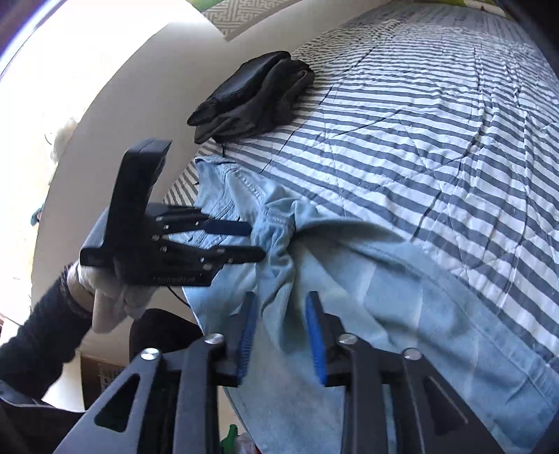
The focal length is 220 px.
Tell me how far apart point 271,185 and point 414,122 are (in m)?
0.198

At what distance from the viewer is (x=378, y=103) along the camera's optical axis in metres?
0.240

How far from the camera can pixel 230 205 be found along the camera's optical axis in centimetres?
31.2

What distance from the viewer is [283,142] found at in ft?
1.082

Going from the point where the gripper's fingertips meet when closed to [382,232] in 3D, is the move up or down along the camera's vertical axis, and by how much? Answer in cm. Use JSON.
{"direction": "up", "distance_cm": 4.2}

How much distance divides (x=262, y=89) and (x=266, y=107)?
0.128ft

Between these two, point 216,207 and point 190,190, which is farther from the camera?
point 190,190

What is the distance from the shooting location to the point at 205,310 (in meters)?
0.251

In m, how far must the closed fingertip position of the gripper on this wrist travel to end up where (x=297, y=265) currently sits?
0.070

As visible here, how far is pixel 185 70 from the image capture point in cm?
47.9

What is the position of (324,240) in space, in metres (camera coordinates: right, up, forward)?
(0.041, -0.001, 0.198)

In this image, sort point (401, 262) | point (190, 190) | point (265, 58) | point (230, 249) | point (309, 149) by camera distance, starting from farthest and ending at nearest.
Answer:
point (190, 190), point (265, 58), point (309, 149), point (230, 249), point (401, 262)

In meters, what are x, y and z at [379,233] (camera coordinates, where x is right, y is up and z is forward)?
(0.082, 0.005, 0.165)

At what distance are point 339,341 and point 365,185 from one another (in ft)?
0.571

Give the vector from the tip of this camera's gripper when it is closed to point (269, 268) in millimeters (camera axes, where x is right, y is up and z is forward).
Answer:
(-11, 9, 74)

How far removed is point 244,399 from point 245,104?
432mm

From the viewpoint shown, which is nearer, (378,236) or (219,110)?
(378,236)

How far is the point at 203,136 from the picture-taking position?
16.28 inches

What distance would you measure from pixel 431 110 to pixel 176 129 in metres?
0.679

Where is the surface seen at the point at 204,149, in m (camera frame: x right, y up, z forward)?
(-0.222, 0.265, 0.570)

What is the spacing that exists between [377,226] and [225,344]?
0.145 meters

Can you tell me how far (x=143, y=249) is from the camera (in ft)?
0.515

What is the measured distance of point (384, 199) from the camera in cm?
18.6

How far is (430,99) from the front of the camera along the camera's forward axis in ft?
0.614

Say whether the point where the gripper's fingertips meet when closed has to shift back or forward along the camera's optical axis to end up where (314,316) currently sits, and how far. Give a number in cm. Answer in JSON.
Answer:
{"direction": "back", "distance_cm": 3.2}

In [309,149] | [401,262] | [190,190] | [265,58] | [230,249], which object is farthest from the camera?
[190,190]

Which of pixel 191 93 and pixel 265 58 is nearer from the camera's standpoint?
pixel 265 58
